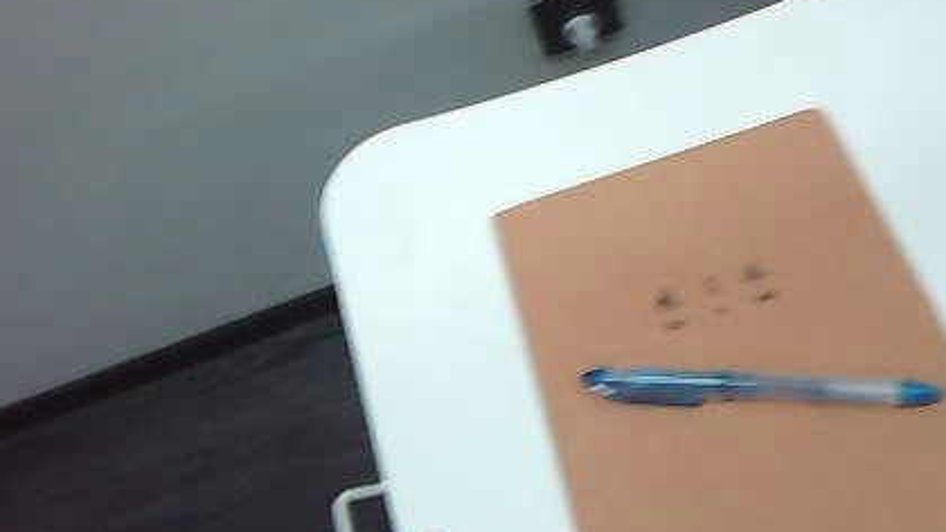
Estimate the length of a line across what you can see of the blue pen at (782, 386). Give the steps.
Actual span ≈ 14.8 cm
Opposite edges: (586, 386), (935, 386)
Span in the image = 935 − 586 = 349 px
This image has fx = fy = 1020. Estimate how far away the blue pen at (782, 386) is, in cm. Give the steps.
Distance = focal length × actual span ÷ span in the image = 1020 × 14.8 ÷ 349 = 43.3 cm
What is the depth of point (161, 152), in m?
1.049
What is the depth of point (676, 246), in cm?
50.2
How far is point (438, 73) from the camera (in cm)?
106.9
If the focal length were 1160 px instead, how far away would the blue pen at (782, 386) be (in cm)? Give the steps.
Distance = focal length × actual span ÷ span in the image = 1160 × 14.8 ÷ 349 = 49.2 cm
